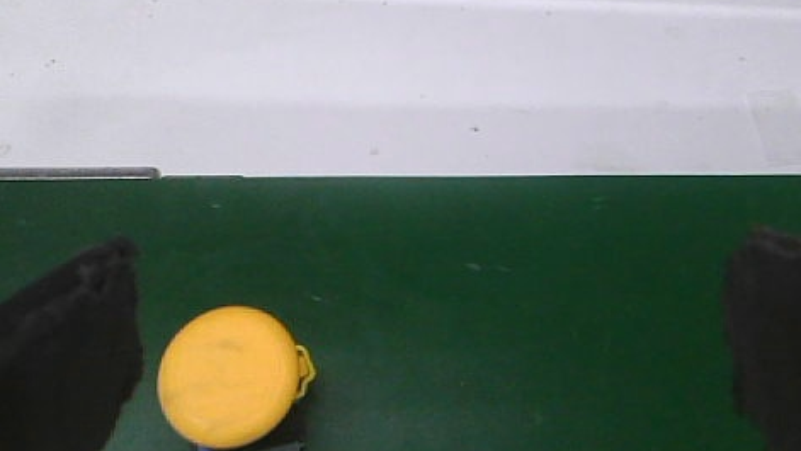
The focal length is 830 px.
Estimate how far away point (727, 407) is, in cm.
31.2
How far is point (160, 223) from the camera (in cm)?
32.2
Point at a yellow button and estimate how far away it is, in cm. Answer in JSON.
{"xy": [235, 370], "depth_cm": 25.7}
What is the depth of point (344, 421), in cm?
29.4
